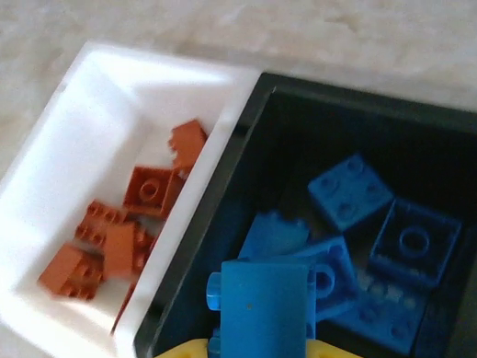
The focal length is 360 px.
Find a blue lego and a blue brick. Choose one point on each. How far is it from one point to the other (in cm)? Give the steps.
Blue lego: pixel (349, 192), depth ≈ 18.4 cm
Blue brick: pixel (388, 312), depth ≈ 18.0 cm
Offset across the image ≈ 6.3 cm
Depth offset = 18.4 - 18.0 = 0.4 cm
Distance = √(offset across the image² + depth offset²) = √(6.3² + 0.4²) = 6.3 cm
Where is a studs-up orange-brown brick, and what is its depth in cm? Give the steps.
Location: (73, 275)
Opposite edges: (51, 262), (98, 285)
Apparent span = √((98 - 51)² + (285 - 262)²) = 52 px
Actual span ≈ 3.3 cm
Depth = focal length × actual span / apparent span = 360 × 3.3 / 52 = 22.8 cm
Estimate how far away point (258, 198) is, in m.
0.20
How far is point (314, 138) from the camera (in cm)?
19.1
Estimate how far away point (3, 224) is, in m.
0.20
